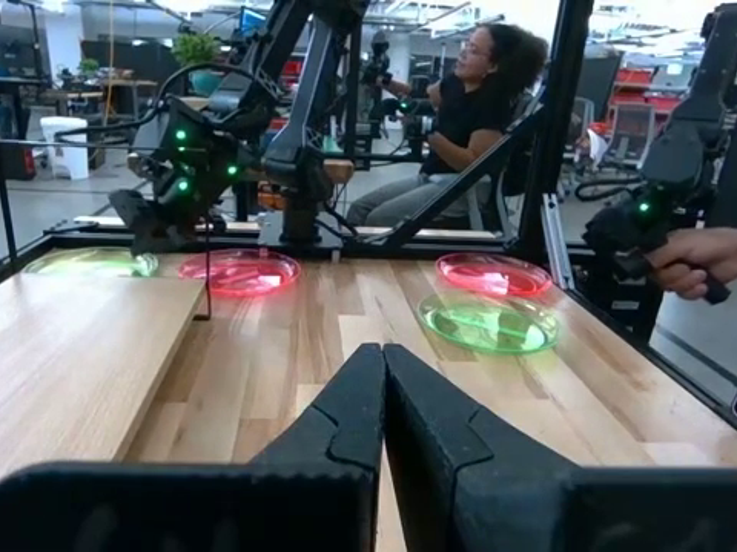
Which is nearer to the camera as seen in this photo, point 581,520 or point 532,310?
point 581,520

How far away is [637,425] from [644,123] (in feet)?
18.932

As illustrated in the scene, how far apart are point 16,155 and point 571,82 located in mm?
5123

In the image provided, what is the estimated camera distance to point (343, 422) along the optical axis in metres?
0.068

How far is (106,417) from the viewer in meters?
0.307

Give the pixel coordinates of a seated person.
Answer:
(476, 114)

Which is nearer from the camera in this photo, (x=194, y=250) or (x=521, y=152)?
(x=194, y=250)

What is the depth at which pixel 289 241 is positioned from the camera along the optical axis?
756 millimetres

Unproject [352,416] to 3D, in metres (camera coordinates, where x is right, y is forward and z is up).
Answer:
(-0.002, 0.070, -0.020)

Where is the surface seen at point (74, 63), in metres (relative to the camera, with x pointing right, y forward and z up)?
(-2.810, 4.563, 2.032)

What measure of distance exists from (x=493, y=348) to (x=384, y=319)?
12.6 centimetres

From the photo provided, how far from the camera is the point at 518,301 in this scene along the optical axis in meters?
0.651

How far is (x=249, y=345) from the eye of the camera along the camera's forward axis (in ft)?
1.632

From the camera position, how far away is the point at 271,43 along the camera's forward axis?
2.055ft

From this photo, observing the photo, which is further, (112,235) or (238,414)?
(112,235)

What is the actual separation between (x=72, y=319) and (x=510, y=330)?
1.459ft

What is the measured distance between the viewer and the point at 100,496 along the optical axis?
0.108 ft

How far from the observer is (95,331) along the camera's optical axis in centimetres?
40.1
